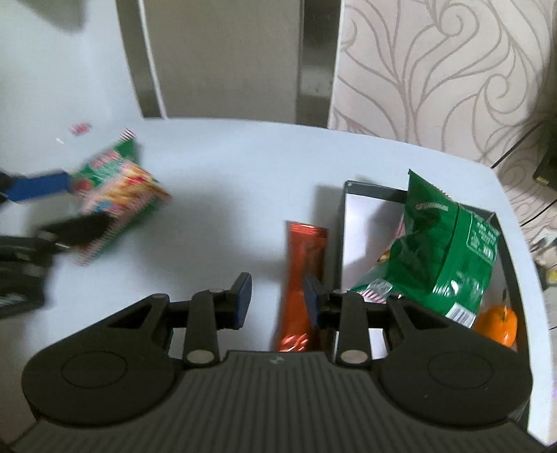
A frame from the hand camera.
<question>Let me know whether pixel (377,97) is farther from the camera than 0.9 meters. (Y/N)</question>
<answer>N</answer>
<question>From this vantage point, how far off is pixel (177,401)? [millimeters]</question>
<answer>39 millimeters</answer>
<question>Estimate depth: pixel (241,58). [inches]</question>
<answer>14.0 inches</answer>
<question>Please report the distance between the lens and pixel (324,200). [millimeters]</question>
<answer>257 millimeters</answer>
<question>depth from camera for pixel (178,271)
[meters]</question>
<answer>0.203 meters</answer>
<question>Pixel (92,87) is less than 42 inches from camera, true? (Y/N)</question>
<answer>Y</answer>
